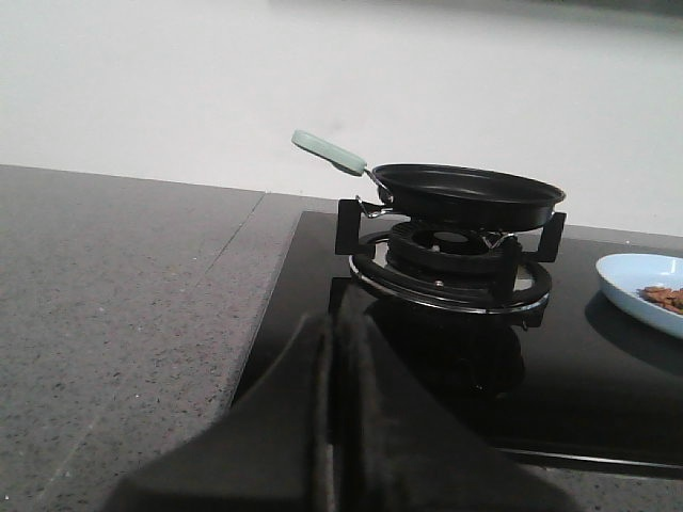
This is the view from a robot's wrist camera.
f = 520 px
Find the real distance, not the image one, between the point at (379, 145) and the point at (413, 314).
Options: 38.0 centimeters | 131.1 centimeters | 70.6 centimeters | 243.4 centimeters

38.0 centimeters

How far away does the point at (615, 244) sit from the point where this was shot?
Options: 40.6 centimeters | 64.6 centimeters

64.6 centimeters

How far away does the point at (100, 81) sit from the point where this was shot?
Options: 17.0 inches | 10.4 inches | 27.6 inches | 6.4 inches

27.6 inches

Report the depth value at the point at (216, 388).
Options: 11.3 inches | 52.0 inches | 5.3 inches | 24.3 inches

11.3 inches

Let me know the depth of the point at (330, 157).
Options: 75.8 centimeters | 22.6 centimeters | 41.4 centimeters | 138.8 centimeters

41.4 centimeters

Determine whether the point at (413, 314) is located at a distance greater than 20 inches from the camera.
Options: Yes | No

No

